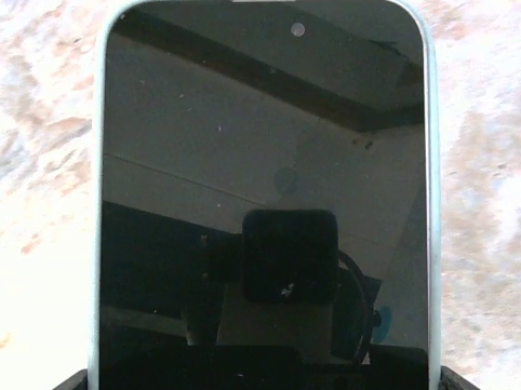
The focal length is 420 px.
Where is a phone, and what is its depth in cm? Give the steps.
Pixel: (262, 247)
Opposite edges: (99, 244), (439, 244)
Size in the image = 439 - 99 = 340 px
True size: about 7.2 cm
Depth = focal length * true size / size in the image = 420 * 7.2 / 340 = 8.9 cm
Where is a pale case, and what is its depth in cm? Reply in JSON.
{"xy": [96, 247], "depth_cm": 9.0}
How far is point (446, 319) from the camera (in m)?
0.19
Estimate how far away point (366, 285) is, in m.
0.09
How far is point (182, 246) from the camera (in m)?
0.09
